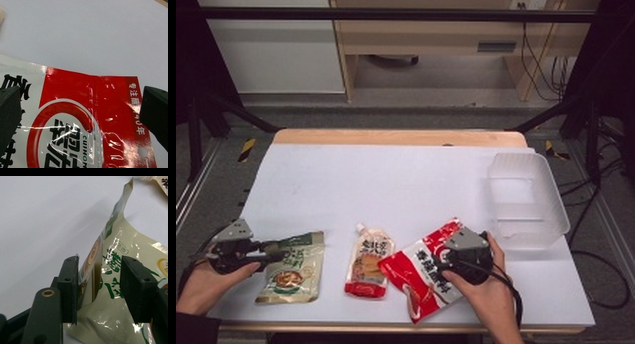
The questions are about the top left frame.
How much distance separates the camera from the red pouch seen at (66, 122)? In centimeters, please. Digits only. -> 13.5
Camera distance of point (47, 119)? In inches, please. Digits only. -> 5.2
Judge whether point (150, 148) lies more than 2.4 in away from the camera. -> Yes
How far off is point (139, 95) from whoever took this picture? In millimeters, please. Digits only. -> 165
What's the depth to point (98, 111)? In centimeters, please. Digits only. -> 15.1
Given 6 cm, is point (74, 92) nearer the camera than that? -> No
